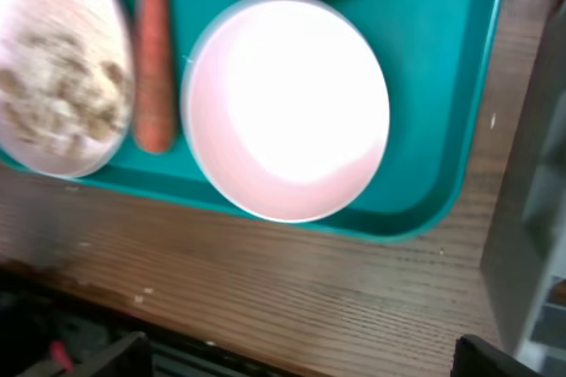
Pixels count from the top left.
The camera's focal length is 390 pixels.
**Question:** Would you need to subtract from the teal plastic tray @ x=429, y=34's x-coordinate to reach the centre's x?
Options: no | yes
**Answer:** yes

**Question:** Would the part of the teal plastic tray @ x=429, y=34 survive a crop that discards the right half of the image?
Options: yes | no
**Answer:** no

